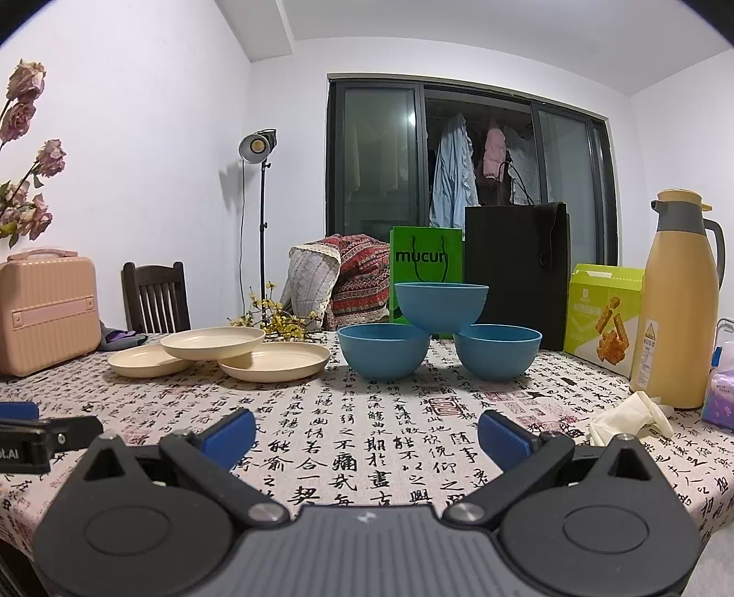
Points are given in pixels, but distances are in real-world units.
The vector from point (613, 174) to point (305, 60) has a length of 270.9 cm.
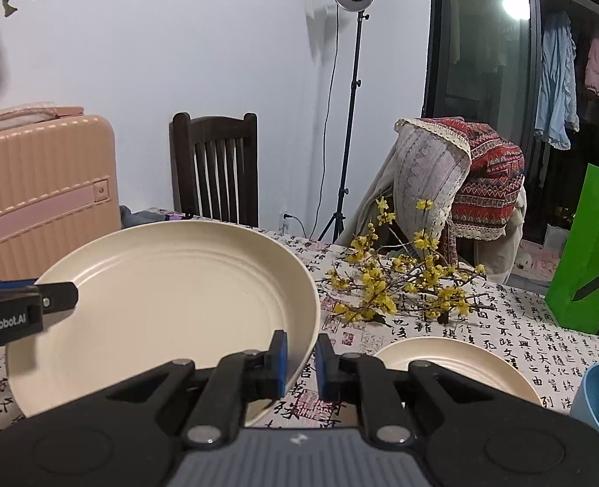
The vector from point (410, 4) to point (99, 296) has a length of 203.5 cm.
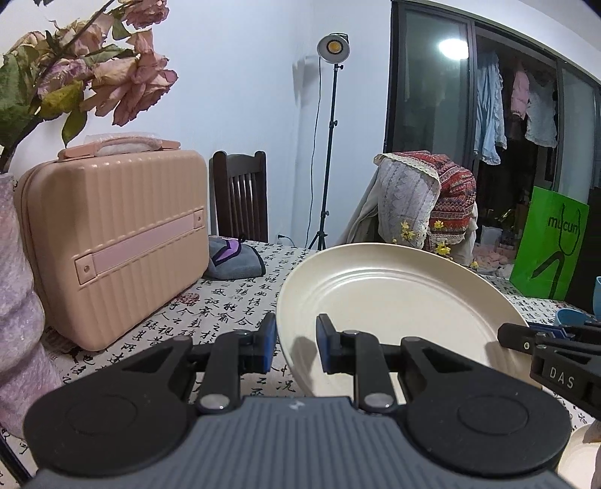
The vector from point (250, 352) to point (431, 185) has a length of 108.7 cm.
